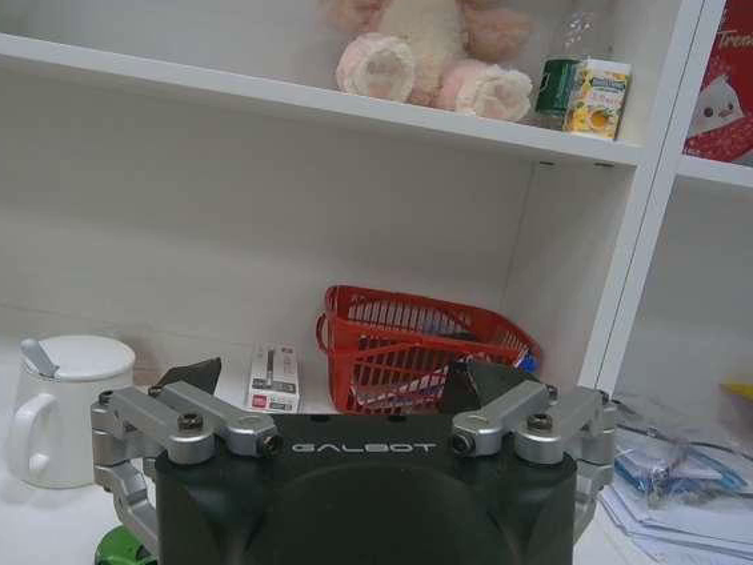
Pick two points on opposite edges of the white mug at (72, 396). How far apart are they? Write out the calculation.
Real size ≈ 12.1 cm
Opposite edges: (57, 488), (83, 335)
Size in pixels = √((83 - 57)² + (488 - 335)²) = 155 px
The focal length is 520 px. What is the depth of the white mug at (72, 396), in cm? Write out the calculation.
Distance from the camera = focal length × real size / size in pixels = 520 × 12.1 / 155 = 40.6 cm
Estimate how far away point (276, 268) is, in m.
0.741
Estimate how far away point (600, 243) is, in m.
0.519
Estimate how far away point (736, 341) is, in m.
0.759
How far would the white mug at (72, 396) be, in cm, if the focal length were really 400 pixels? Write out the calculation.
Distance from the camera = focal length × real size / size in pixels = 400 × 12.1 / 155 = 31.2 cm
